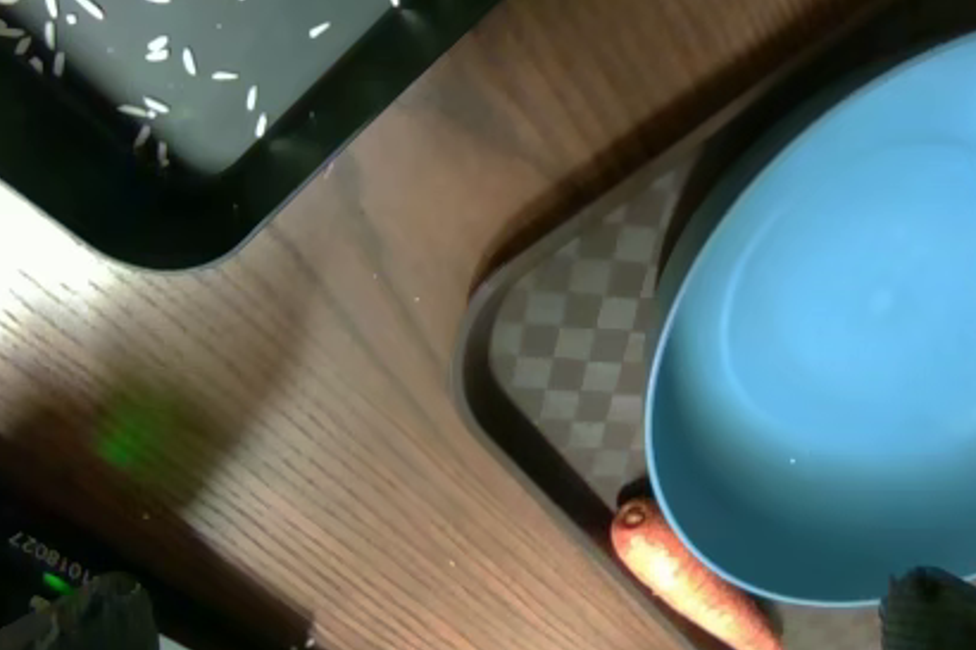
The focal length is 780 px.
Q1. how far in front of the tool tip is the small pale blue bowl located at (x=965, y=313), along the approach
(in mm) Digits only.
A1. 181

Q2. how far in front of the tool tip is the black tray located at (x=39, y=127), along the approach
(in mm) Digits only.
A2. 117

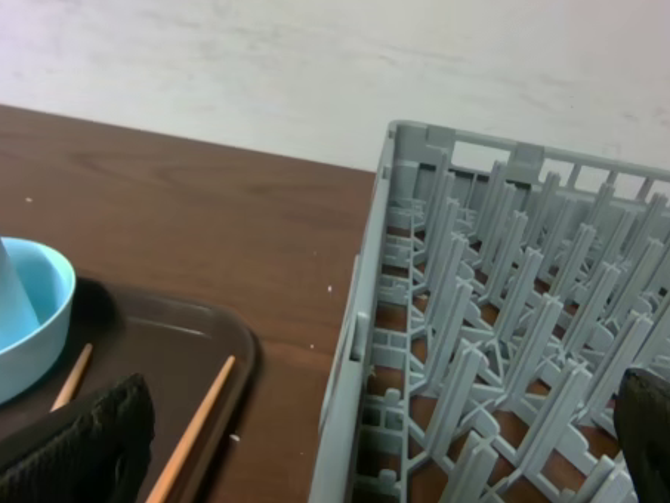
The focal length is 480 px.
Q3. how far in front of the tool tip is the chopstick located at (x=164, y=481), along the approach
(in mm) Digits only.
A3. 90

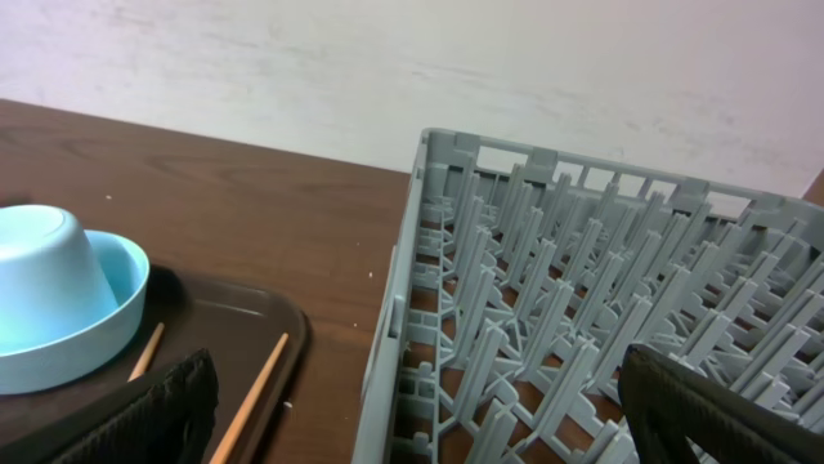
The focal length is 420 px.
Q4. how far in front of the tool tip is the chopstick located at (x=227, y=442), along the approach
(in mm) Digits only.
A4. 90

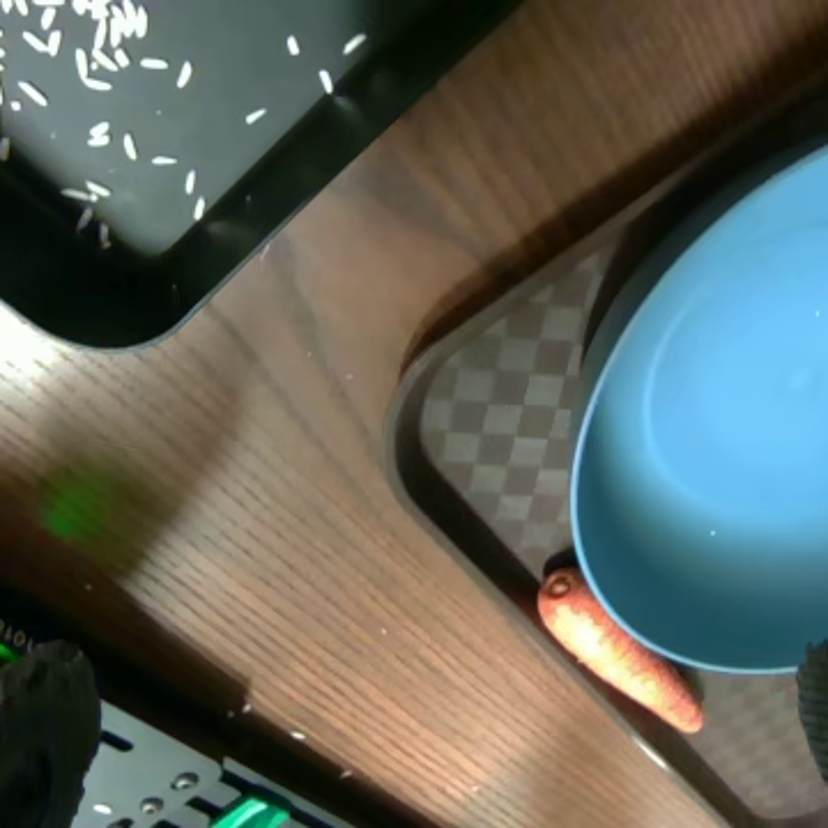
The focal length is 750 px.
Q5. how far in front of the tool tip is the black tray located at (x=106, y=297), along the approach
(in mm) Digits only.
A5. 121

